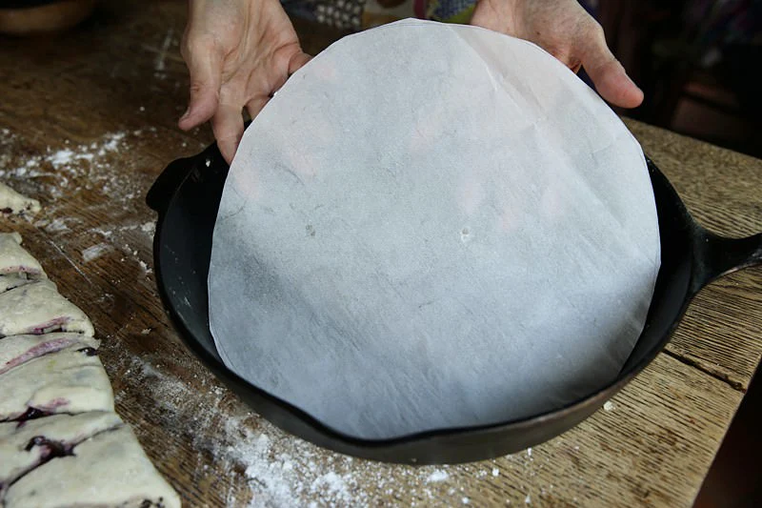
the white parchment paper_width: 26.9 centimeters.
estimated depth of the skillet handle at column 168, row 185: 52.9 centimeters.
